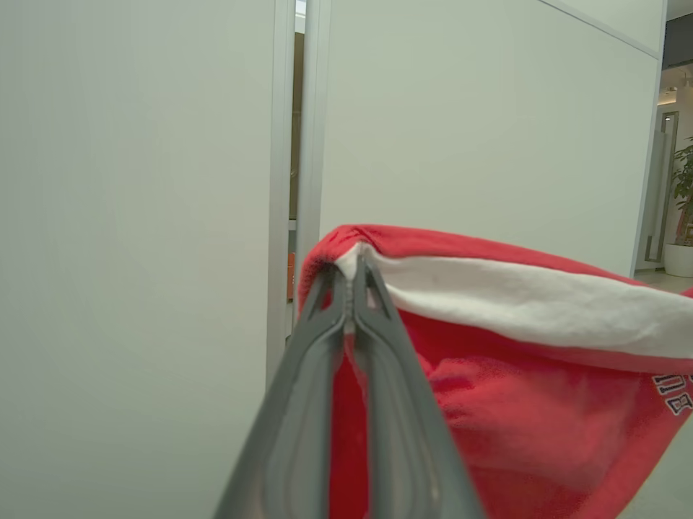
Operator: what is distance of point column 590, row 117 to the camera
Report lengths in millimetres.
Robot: Somewhere near 822 mm.
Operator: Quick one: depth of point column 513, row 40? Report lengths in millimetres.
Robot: That's 686 mm.
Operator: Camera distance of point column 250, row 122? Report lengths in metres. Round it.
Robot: About 0.51 m.
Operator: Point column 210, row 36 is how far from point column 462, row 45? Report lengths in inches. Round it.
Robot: 18 in
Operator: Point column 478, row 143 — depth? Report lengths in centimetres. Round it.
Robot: I'd say 69 cm.
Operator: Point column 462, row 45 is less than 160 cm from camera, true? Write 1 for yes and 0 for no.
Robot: 1
